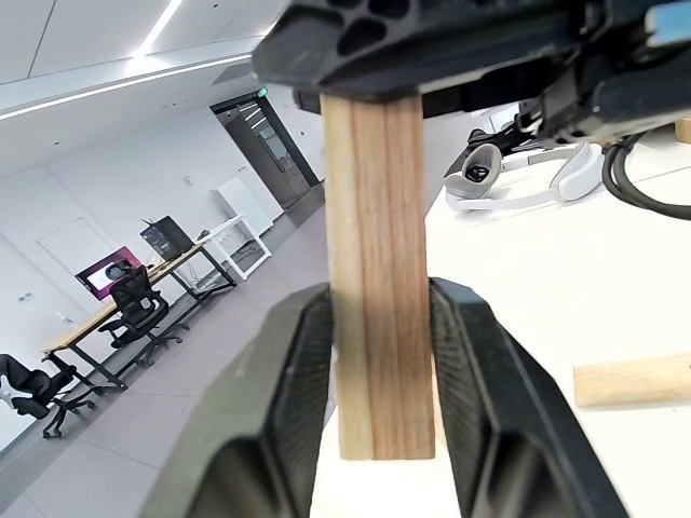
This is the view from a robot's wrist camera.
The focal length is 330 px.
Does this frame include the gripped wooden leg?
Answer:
Yes
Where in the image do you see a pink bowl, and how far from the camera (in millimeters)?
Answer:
Can't see any pink bowl
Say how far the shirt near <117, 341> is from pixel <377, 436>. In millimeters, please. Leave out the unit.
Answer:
Shirt not found
